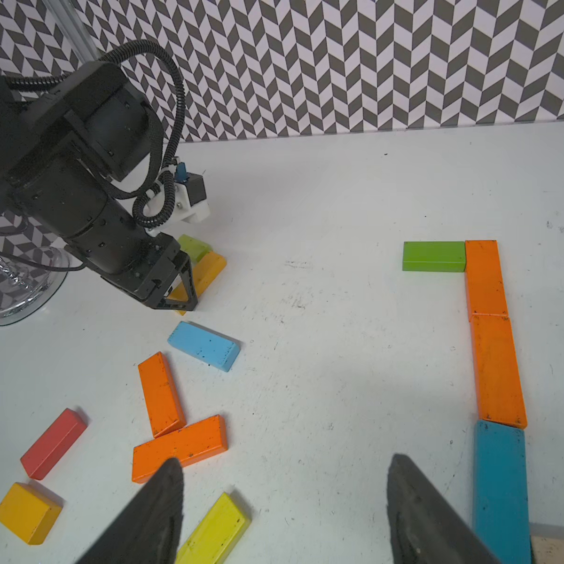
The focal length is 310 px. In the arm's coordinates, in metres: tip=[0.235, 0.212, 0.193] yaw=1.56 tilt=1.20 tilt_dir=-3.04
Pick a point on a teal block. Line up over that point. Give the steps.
Teal block: pixel (500, 489)
Going straight down, the gripper lands at: (346, 540)
Gap right in the picture ≈ 0.105 m
Gap up in the picture ≈ 0.022 m
Picture right, in the arm's axes = (cos(yaw), sin(yaw)) = (cos(1.56), sin(1.56)) = (0.011, 1.000)
Picture up, in the arm's axes = (-sin(yaw), cos(yaw)) = (-1.000, 0.011)
Move = gap right · picture right + gap up · picture up = 0.105 · (0.011, 1.000) + 0.022 · (-1.000, 0.011) = (-0.021, 0.105) m
Goal = tip + move = (0.235, 0.212) + (-0.021, 0.105) = (0.214, 0.317) m
Distance to move = √((-0.021)² + 0.105²) = 0.107 m
Lined up before the move (within 0.02 m)? 0.107 ≥ 0.02, so no
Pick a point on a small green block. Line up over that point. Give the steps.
Small green block: pixel (434, 255)
Going straight down, the gripper lands at: (346, 540)
Gap right in the picture ≈ 0.128 m
Gap up in the picture ≈ 0.218 m
Picture right, in the arm's axes = (cos(yaw), sin(yaw)) = (cos(1.56), sin(1.56)) = (0.011, 1.000)
Picture up, in the arm's axes = (-sin(yaw), cos(yaw)) = (-1.000, 0.011)
Move = gap right · picture right + gap up · picture up = 0.128 · (0.011, 1.000) + 0.218 · (-1.000, 0.011) = (-0.217, 0.130) m
Goal = tip + move = (0.235, 0.212) + (-0.217, 0.130) = (0.018, 0.342) m
Distance to move = √((-0.217)² + 0.130²) = 0.253 m
Lined up before the move (within 0.02 m)? 0.253 ≥ 0.02, so no
